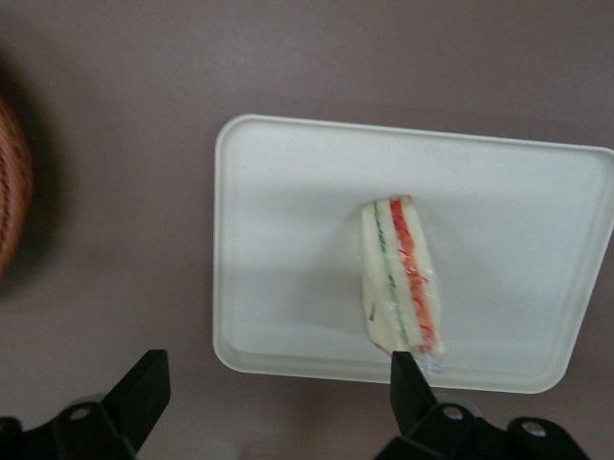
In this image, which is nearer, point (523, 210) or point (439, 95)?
point (439, 95)

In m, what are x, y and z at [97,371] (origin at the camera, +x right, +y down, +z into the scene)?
(-0.235, 0.160, 0.423)

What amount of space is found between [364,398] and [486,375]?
0.14 m

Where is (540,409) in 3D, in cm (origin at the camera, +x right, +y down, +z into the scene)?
(26.5, 20.4, 42.0)

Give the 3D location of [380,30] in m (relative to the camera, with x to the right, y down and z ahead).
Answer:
(0.063, -0.169, 0.320)

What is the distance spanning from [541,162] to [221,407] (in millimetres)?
423

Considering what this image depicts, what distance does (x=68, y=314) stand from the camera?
1.322ft

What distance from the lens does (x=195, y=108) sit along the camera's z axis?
342 millimetres

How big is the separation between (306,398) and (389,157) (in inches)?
11.05

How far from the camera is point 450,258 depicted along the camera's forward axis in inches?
14.68

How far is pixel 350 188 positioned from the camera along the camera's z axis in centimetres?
35.7

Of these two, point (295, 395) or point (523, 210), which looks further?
point (295, 395)

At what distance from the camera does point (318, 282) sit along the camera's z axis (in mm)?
384

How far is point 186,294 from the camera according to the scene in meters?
0.39

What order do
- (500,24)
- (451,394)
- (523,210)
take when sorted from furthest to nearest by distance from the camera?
1. (451,394)
2. (523,210)
3. (500,24)

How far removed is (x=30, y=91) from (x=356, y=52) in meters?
0.29

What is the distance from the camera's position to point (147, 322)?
1.324 ft

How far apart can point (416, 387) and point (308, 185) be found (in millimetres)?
260

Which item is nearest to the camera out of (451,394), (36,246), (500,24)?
(500,24)

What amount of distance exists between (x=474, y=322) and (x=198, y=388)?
313 mm

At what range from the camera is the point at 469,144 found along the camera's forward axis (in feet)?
1.12

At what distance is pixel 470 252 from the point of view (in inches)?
14.59

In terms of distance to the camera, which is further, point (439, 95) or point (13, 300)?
point (13, 300)
